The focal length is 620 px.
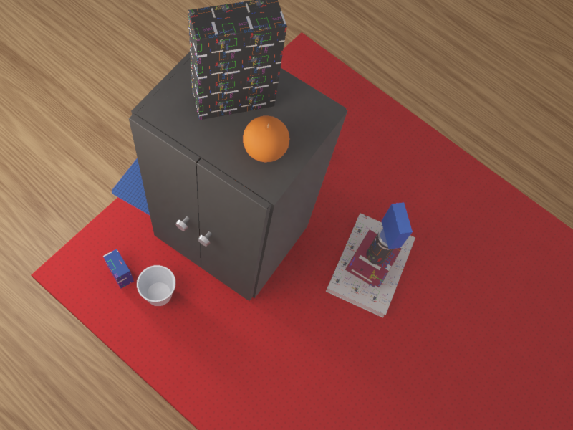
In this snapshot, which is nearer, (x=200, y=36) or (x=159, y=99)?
(x=200, y=36)

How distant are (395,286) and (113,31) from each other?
5.818 feet

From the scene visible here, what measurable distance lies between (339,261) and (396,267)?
5.96 inches

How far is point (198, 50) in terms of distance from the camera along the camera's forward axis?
0.965 m

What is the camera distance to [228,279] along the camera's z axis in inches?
60.66

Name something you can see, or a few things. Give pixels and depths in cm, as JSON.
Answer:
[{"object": "cup", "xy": [156, 284], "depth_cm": 157.7}, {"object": "box", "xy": [118, 268], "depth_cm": 150.3}]

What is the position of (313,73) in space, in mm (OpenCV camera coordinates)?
(82, -434, 1909)

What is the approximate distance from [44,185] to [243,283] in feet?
3.972

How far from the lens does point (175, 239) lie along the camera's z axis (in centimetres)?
154.5

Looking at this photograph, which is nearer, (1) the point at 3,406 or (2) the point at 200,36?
(2) the point at 200,36

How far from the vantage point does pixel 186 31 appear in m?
2.727

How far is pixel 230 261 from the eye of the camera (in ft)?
4.663

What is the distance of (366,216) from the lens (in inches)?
66.74

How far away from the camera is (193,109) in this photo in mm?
1151

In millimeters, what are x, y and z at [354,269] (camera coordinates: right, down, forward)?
(174, 138, 1586)

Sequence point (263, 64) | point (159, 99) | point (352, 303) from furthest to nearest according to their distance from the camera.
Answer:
point (352, 303) → point (159, 99) → point (263, 64)

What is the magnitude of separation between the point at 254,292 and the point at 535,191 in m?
1.542

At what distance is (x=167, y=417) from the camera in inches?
81.13
